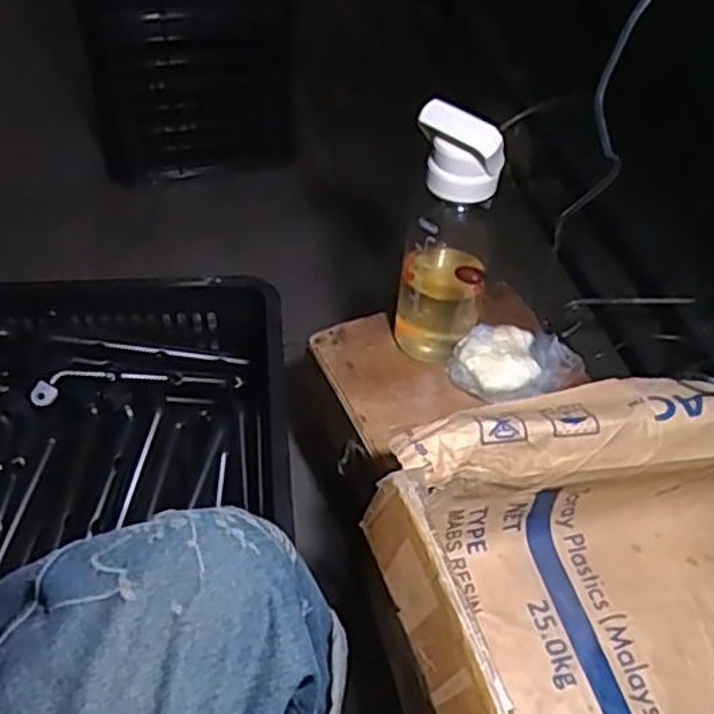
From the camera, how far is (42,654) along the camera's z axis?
1.368ft

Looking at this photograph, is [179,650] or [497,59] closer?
[179,650]

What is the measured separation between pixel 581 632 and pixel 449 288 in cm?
35.6

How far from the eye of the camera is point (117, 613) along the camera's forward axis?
0.423 metres

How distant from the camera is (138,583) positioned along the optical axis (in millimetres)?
432

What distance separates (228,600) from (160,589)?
39 millimetres

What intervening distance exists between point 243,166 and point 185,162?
0.336 feet

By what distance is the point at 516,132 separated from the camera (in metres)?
1.254

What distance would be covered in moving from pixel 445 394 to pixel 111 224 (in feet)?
2.319

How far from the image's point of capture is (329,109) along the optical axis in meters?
1.350

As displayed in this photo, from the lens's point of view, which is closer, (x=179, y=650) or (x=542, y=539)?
(x=179, y=650)

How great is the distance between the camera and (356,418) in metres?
0.778

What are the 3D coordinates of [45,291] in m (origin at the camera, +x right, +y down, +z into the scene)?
(-0.311, -0.065, 0.751)

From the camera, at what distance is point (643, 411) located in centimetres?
63.2

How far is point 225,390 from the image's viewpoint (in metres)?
0.828

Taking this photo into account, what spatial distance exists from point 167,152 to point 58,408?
695mm

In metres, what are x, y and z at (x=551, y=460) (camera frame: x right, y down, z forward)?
(0.161, 0.085, 0.623)

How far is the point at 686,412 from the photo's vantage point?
632mm

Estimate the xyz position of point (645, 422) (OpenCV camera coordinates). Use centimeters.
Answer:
(24.0, 5.4, 62.6)

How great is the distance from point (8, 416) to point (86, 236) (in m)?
0.577

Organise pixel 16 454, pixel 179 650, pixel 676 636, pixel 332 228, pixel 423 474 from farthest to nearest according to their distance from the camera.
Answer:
pixel 332 228
pixel 16 454
pixel 676 636
pixel 423 474
pixel 179 650

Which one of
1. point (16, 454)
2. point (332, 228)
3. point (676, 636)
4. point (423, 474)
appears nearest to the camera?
point (423, 474)

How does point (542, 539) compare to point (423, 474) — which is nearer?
point (423, 474)
